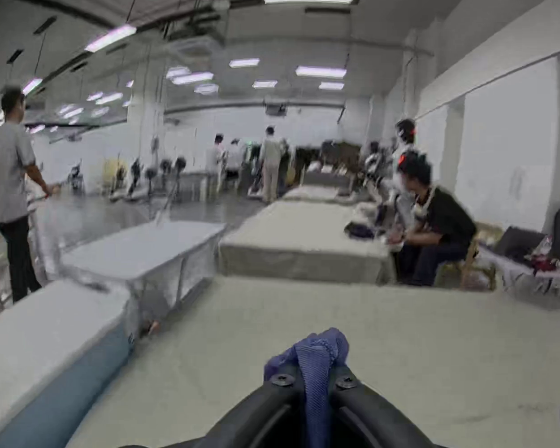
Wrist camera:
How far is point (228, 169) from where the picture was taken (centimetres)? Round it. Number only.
674
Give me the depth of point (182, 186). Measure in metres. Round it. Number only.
6.61
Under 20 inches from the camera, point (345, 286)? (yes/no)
No.
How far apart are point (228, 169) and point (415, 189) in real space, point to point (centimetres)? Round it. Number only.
577
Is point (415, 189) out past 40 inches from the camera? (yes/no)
Yes.
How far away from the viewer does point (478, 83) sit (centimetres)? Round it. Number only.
226
